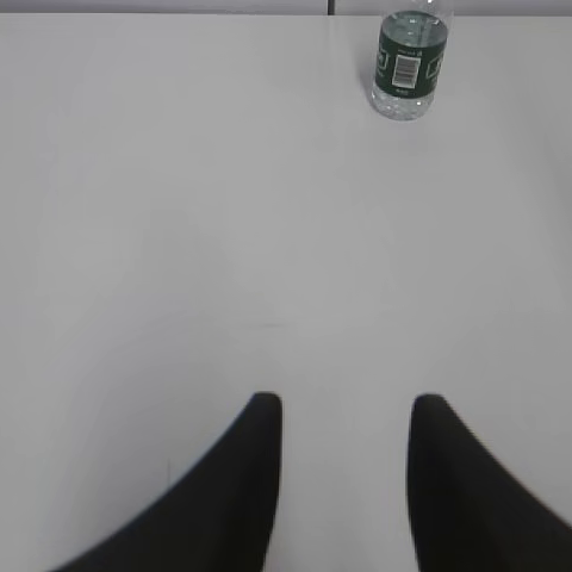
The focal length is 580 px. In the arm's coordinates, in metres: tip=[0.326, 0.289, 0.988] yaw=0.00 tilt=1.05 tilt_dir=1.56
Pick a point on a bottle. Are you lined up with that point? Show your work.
Bottle: pixel (414, 29)
Going straight down, the gripper lands: below the image
Error right in the image ~ 0.060 m
Error up in the image ~ 0.419 m
Image right, in the arm's axes = (cos(yaw), sin(yaw)) = (cos(0.00), sin(0.00)) = (1.000, 0.000)
Image up, in the arm's axes = (-sin(yaw), cos(yaw)) = (0.000, 1.000)
Move = error right * image right + error up * image up = 0.060 * (1.000, 0.000) + 0.419 * (0.000, 1.000) = (0.060, 0.419) m
Target = tip + move = (0.326, 0.289) + (0.060, 0.419) = (0.386, 0.708) m
Distance to move = sqrt(0.060**2 + 0.419**2) = 0.423 m
Lined up (within 0.02 m)? 0.423 >= 0.02, so no
